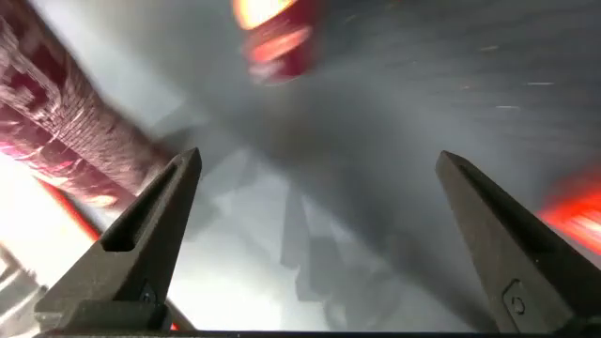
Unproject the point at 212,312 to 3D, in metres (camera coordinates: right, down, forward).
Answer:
(-0.068, 0.113, 0.241)

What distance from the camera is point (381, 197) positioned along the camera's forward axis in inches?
11.22

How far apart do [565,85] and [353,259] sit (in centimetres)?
28.4

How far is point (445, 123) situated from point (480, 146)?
0.134ft

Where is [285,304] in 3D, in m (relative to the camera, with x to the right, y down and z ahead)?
(-0.010, 0.109, 0.245)

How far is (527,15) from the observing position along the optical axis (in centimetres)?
28.6

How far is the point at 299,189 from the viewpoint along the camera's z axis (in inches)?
11.32

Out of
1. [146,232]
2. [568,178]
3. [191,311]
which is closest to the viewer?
[146,232]

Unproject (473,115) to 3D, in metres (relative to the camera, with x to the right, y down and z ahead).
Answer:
(0.185, -0.057, 0.322)

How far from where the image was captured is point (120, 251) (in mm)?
79

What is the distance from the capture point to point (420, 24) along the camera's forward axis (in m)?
0.37

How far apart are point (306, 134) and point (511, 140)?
0.686ft

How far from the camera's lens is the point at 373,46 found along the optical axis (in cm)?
36.1

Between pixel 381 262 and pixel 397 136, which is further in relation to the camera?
pixel 397 136

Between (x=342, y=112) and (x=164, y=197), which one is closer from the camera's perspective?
(x=164, y=197)

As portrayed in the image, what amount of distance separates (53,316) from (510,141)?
368mm

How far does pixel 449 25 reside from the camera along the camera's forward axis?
0.36m

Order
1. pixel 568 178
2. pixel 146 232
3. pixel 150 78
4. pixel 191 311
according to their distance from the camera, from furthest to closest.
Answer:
pixel 150 78, pixel 568 178, pixel 191 311, pixel 146 232

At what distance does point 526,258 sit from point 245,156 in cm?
25.4

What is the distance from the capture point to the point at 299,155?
0.993ft

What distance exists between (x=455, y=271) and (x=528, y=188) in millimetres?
113

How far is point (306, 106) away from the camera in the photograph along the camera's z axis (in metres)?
0.33

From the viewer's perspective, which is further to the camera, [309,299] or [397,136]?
[397,136]
